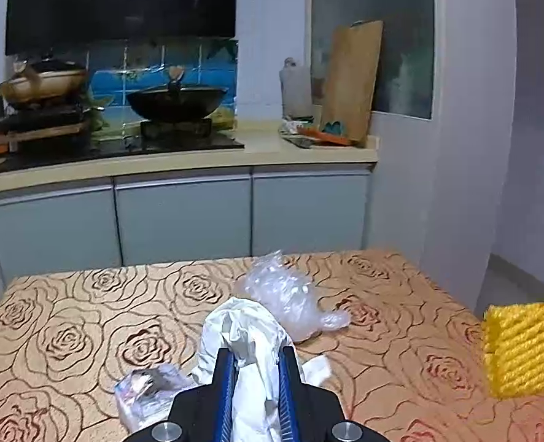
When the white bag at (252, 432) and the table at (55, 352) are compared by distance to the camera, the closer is the white bag.
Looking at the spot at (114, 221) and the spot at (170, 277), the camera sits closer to the spot at (170, 277).
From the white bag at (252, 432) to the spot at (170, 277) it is 456 millimetres.
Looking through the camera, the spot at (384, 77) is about 1047 millimetres away.
